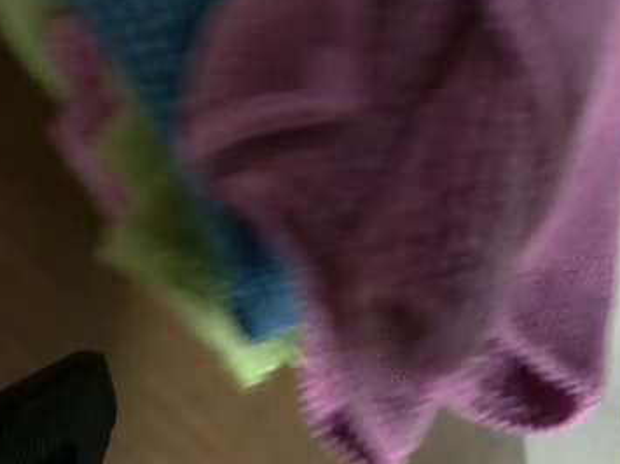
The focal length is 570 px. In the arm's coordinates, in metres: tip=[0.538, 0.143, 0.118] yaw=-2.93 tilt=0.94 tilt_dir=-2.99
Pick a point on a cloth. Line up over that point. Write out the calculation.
Cloth: pixel (420, 91)
Going straight down, the gripper lands at: (133, 243)
Offset right in the picture: about 0.035 m
Offset up in the picture: about 0.038 m
Picture right, in the arm's axes = (cos(yaw), sin(yaw)) = (cos(-2.93), sin(-2.93)) = (-0.978, -0.210)
Picture up, in the arm's axes = (-sin(yaw), cos(yaw)) = (0.210, -0.978)
Move = offset right * picture right + offset up * picture up = 0.035 * (-0.978, -0.210) + 0.038 * (0.210, -0.978) = (-0.026, -0.045) m
New position = tip + move = (0.538, 0.143) + (-0.026, -0.045) = (0.512, 0.098) m
Length of the move = sqrt((-0.026)^2 + (-0.045)^2) = 0.052 m
Already lined up (within 0.02 m)? 0.052 >= 0.02, so no
